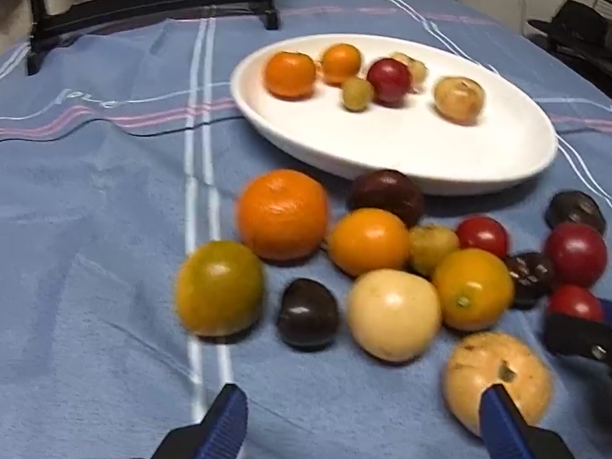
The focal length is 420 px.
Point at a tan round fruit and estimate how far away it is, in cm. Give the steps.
Position in the image: (393, 311)
Edges: (347, 300), (438, 331)
Size in the image = sqrt((438 - 347)^2 + (331 - 300)^2) = 96 px
Physical size ≈ 4.0 cm
Depth = focal length * physical size / size in the image = 420 * 4.0 / 96 = 17.5 cm
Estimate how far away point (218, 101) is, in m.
0.305
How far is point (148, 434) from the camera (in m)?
0.136
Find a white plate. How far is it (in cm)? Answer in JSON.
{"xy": [510, 145], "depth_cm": 31.1}
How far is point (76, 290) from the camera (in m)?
0.169
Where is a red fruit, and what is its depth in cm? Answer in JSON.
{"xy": [573, 246], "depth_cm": 19.7}
